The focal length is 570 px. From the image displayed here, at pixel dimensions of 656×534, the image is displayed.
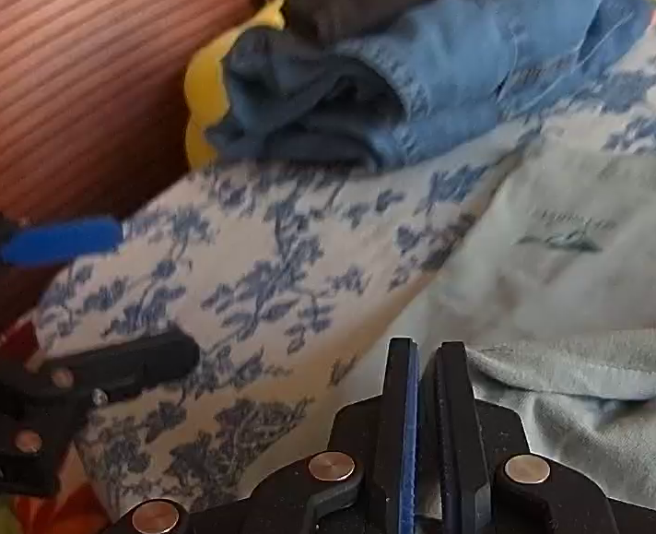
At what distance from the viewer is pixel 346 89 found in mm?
278

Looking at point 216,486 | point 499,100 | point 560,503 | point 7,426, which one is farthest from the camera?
point 499,100

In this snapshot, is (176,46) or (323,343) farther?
(176,46)

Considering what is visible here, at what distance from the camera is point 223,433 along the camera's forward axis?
22.5 cm

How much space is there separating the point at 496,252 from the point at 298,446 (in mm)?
121

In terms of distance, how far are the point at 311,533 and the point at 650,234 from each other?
0.215 meters

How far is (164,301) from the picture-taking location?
11.75 inches

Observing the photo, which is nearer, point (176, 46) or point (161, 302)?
point (161, 302)

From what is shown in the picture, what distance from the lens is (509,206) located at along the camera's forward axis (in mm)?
263

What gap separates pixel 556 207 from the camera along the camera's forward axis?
255mm

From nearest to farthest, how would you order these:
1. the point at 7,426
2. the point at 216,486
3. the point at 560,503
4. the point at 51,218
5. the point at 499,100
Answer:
the point at 560,503 < the point at 7,426 < the point at 216,486 < the point at 499,100 < the point at 51,218

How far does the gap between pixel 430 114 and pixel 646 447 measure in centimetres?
19.8

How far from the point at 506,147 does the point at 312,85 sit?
0.115 meters

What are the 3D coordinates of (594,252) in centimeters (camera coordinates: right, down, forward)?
(11.5, -0.5, 22.7)

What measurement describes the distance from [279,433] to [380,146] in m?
0.147

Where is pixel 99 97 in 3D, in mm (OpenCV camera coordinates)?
(-338, -233, 752)

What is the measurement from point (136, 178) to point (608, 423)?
0.810m

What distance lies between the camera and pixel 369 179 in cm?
32.3

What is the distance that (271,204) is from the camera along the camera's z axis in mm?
332

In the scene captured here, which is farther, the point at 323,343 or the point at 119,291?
the point at 119,291

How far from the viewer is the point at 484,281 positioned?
236mm

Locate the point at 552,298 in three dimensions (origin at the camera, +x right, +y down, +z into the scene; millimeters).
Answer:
(89, 14, 216)

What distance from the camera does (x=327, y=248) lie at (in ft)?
0.950
